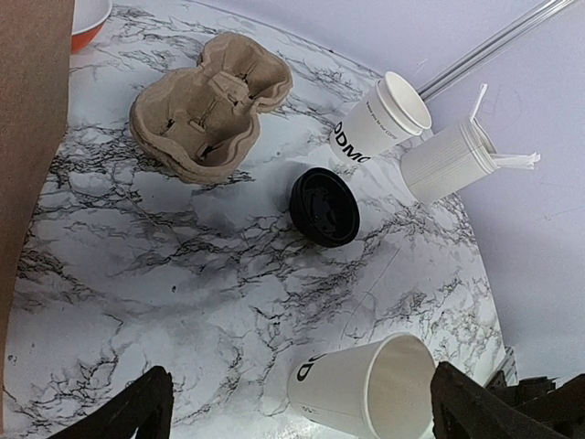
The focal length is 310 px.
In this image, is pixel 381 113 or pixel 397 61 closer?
pixel 381 113

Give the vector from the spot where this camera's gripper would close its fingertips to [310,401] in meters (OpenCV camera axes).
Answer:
(0.009, 0.087, 0.127)

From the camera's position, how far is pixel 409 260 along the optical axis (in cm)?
43.9

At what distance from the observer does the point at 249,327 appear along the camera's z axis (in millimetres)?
258

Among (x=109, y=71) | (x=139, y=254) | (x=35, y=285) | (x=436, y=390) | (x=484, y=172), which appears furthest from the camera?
(x=484, y=172)

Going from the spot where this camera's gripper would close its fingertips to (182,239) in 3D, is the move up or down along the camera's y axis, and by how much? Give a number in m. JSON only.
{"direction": "up", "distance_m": 0.041}

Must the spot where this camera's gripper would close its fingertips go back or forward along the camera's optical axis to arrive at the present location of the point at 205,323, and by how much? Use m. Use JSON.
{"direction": "forward", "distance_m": 0.145}

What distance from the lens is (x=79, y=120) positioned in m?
0.226

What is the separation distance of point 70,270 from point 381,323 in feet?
1.089

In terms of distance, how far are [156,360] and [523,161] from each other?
1.733 feet

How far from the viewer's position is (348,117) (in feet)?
1.275

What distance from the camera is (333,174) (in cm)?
35.5

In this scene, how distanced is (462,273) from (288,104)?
1.444ft

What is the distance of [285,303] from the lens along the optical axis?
0.290 m

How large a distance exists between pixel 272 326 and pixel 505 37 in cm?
84.9

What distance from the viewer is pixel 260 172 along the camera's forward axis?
33.1 centimetres

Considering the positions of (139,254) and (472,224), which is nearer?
(139,254)

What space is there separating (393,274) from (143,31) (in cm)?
46.0

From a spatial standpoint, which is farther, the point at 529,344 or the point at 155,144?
the point at 529,344

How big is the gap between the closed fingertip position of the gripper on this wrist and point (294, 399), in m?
0.180

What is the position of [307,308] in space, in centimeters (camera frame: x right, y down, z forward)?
(0.9, 8.3, 30.2)

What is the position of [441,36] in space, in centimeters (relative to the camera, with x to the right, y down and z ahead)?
(33.9, -45.0, 58.5)

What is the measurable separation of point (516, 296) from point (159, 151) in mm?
781

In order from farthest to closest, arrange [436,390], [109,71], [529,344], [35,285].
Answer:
[529,344] > [109,71] > [35,285] > [436,390]

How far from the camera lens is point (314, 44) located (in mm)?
534

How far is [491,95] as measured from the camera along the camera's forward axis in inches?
25.33

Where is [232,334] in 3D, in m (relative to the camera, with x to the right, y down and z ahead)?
(-0.056, 0.092, 0.247)
